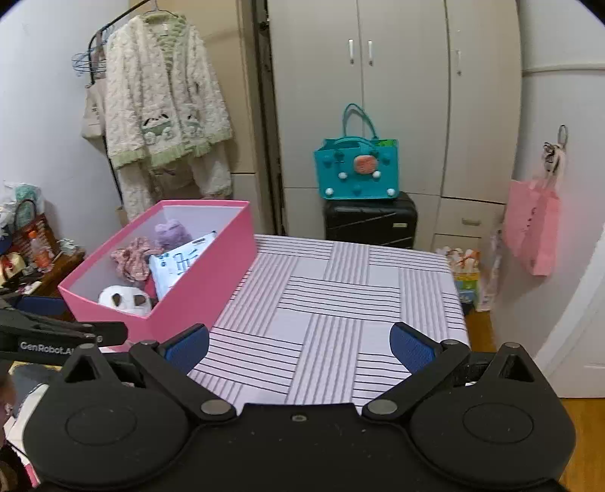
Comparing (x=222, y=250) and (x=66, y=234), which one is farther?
(x=66, y=234)

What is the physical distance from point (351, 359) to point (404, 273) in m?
0.20

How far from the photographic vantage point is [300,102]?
38.23 inches

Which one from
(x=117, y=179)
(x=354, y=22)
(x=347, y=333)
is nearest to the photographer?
(x=347, y=333)

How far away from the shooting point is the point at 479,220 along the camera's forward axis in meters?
1.08

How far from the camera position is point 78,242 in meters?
1.14

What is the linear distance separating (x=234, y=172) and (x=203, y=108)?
1.272 ft

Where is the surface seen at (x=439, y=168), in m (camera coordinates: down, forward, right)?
(-0.382, 1.003, 0.575)

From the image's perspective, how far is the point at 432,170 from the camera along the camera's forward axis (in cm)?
101.6

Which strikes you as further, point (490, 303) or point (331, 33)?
point (490, 303)

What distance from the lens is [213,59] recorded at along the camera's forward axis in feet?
3.23

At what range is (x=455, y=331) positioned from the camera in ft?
1.11

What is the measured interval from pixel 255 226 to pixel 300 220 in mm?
309

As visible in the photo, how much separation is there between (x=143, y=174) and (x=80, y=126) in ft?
2.16

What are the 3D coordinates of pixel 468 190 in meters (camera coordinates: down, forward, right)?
(-0.306, 1.020, 0.725)

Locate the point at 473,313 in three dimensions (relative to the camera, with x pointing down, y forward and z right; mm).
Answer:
(249, 1173, 853)

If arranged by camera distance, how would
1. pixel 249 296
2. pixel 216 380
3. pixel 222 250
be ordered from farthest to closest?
pixel 249 296
pixel 222 250
pixel 216 380

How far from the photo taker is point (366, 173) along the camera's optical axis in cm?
90.4

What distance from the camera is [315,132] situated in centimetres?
103.1

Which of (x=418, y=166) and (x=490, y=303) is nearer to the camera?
(x=418, y=166)

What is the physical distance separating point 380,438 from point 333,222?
3.201 ft

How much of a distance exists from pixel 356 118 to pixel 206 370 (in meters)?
1.00

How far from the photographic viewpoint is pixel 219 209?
477 mm
